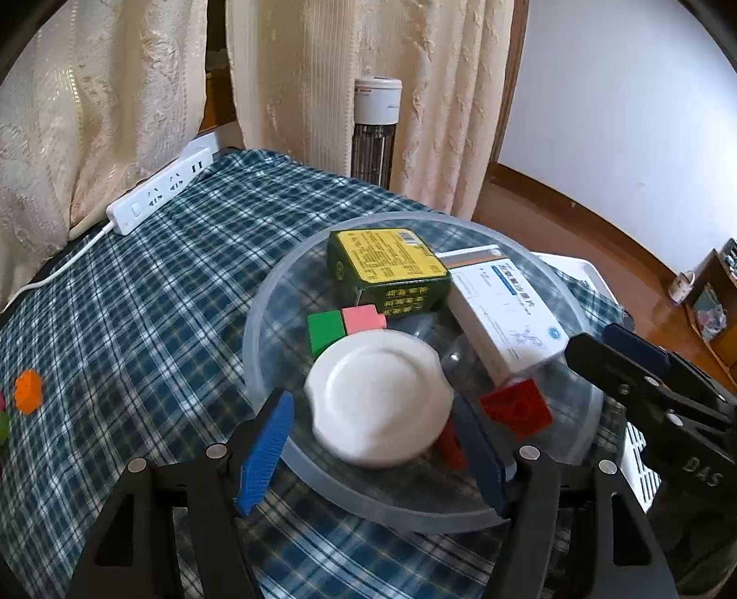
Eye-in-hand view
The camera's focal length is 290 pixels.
**Question:** depth from camera for the white power strip @ (161,191)
1) 19.5 inches
2) 12.1 inches
3) 31.4 inches
**Answer:** 2

**Question:** What depth would a depth sensor at the camera report for pixel (235,120)?
1) 16.8 inches
2) 8.2 inches
3) 4.0 inches
**Answer:** 1

**Question:** What's the spatial distance between the white medicine box @ (508,317) and pixel (244,400)?
1) 6.7 inches
2) 12.0 inches
**Answer:** 1

**Question:** From the camera's point of view, which is nearer: the yellow-green box @ (387,265) or the white round lid @ (378,398)?
1) the yellow-green box
2) the white round lid
**Answer:** 2

**Question:** Range to the red brick @ (515,410)?
1) 2.0 inches
2) 1.2 inches
3) 5.4 inches
4) 3.3 inches
**Answer:** 3

